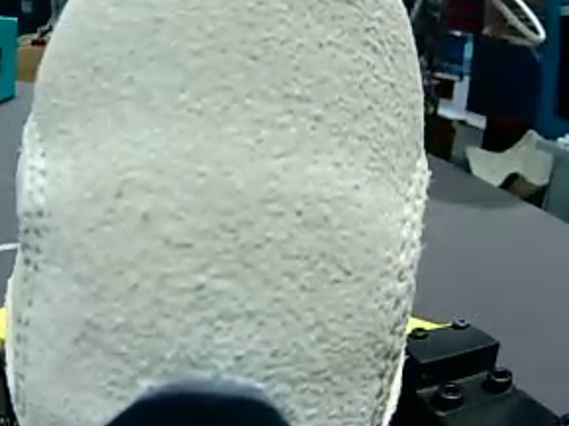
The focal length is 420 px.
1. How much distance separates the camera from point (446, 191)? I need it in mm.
It's about 377 mm away.
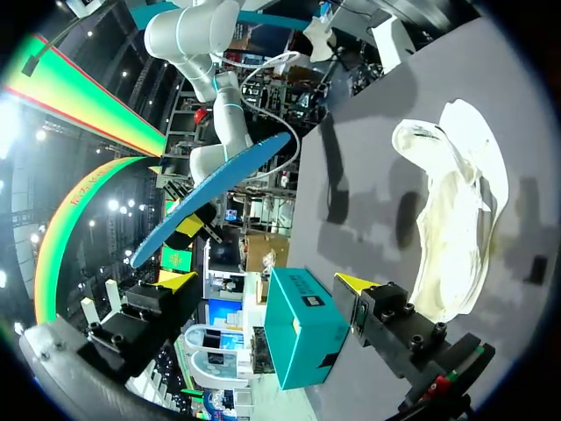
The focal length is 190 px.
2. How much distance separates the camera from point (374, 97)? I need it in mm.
It's about 365 mm away.
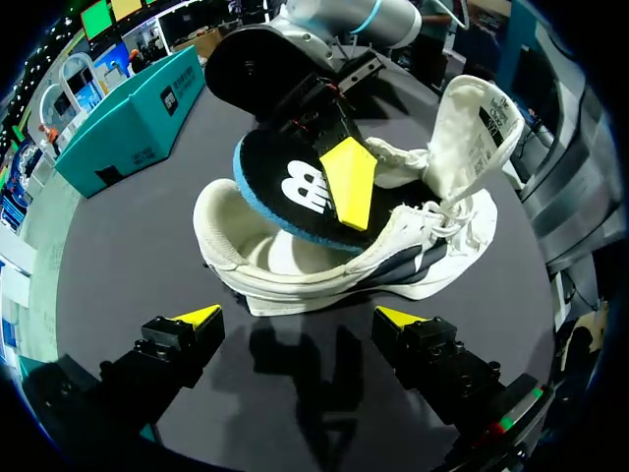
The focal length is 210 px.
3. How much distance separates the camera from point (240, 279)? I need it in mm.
It's about 108 mm away.
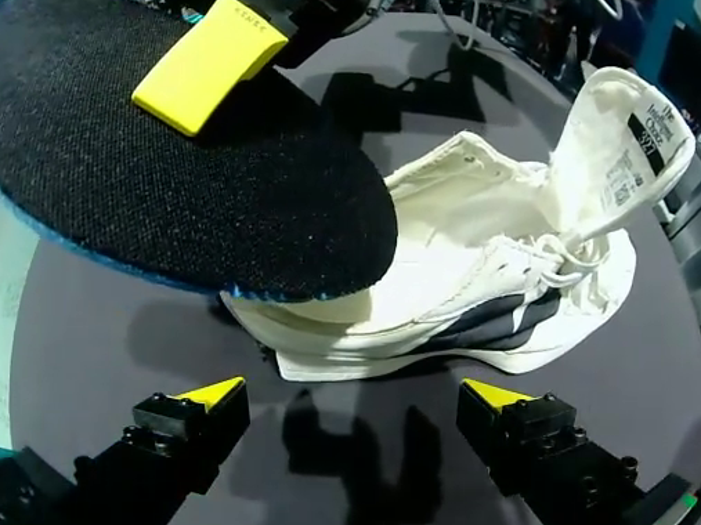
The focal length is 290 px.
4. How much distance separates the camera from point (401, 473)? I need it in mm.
It's about 146 mm away.
